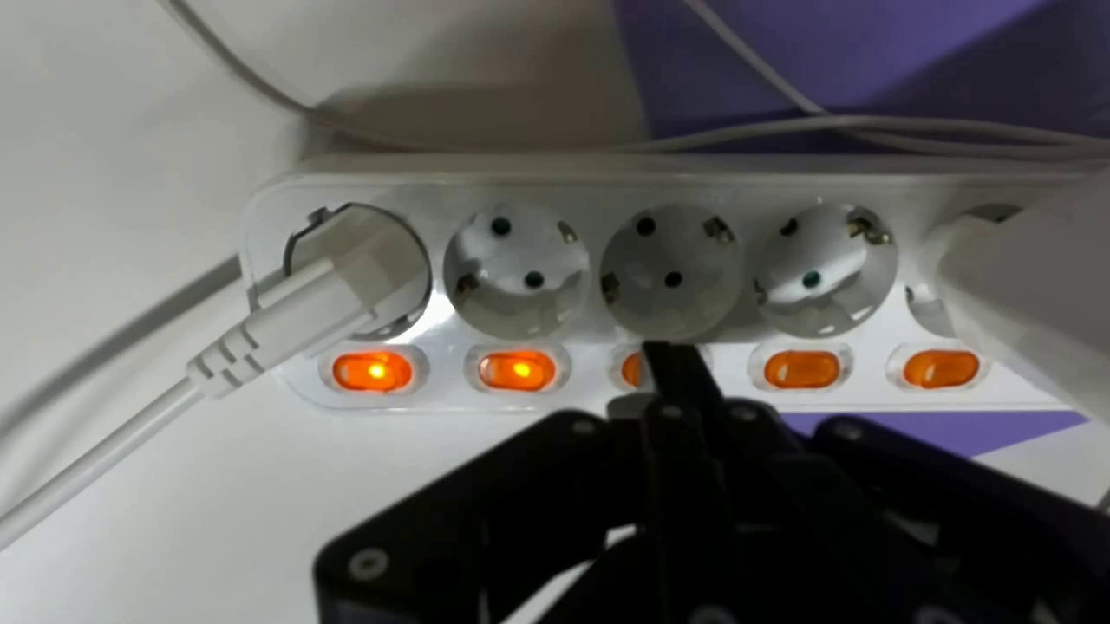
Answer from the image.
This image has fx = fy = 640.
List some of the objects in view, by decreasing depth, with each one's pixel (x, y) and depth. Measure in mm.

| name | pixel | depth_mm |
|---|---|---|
| white power plug | [671, 272] | 191 |
| white power plug | [827, 269] | 190 |
| white cable | [1075, 146] | 188 |
| white power strip | [519, 249] | 186 |
| white power plug | [376, 274] | 154 |
| white cable | [368, 287] | 153 |
| white power adapter | [1028, 289] | 141 |

